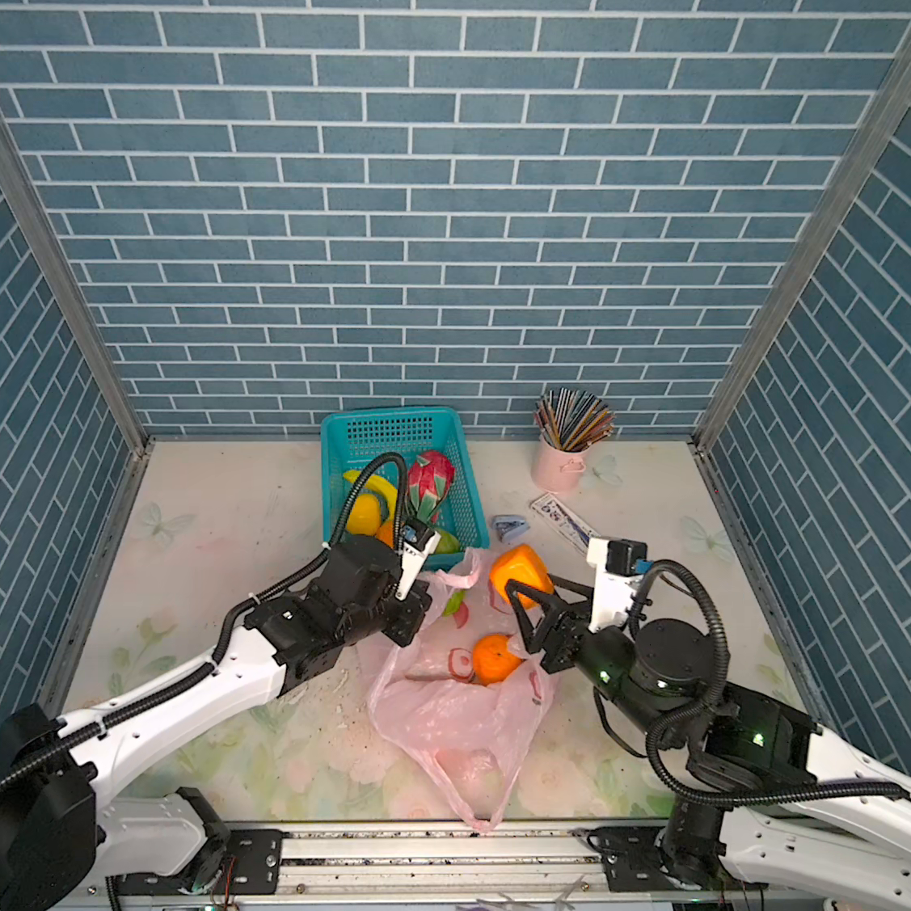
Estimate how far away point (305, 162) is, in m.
0.851
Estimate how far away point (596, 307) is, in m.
1.039
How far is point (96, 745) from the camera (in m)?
0.433
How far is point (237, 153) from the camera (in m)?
0.846
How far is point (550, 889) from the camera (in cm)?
74.5
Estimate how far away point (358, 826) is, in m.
0.794
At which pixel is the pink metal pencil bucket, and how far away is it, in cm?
(556, 470), 109.1 cm
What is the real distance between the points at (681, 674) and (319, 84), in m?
0.814
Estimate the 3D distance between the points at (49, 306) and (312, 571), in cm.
70.8
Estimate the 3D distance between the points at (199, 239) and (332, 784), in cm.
84.3
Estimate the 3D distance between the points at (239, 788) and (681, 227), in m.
1.055
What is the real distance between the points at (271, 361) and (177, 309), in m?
0.184
